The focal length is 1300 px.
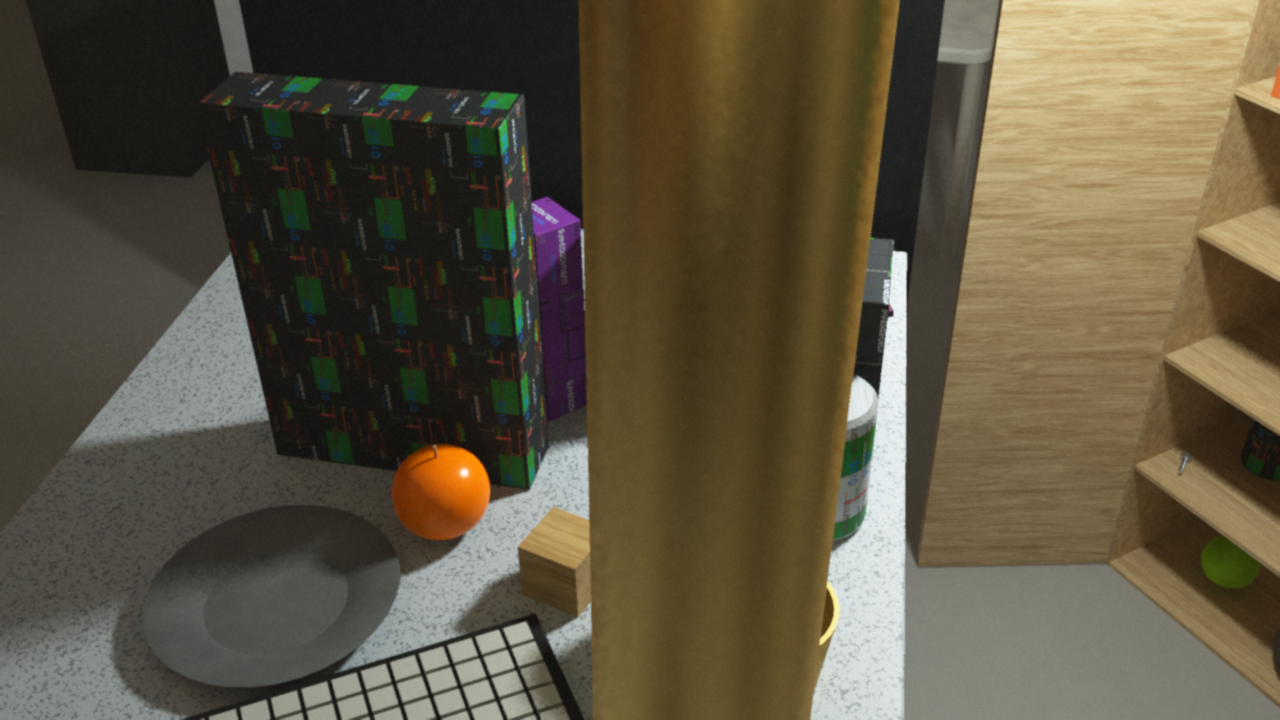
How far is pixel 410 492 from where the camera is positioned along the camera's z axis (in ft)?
3.022

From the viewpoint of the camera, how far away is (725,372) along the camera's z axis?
1.166 feet

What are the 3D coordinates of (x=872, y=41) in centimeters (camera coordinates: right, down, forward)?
(5.6, -7.7, 31.7)

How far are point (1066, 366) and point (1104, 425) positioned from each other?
12.5 centimetres

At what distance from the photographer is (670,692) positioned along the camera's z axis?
0.435 metres

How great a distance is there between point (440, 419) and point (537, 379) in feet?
0.258

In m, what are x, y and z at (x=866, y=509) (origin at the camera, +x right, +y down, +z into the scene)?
(0.167, 0.111, 0.964)

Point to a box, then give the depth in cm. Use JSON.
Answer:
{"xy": [385, 267], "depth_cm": 90.8}

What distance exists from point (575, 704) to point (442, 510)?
180 millimetres

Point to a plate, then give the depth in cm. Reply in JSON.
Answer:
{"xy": [271, 596], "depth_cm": 90.8}

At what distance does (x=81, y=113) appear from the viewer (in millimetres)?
2982

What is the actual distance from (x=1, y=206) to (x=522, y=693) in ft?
8.469

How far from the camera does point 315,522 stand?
37.70 inches

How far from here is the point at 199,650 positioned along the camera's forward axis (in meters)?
0.860

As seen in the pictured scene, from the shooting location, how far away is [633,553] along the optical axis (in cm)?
40.8

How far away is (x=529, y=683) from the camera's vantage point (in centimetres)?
82.5

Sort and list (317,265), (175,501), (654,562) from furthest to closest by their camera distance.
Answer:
(175,501), (317,265), (654,562)

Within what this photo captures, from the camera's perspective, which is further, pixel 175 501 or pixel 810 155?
pixel 175 501

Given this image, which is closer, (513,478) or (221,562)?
(221,562)
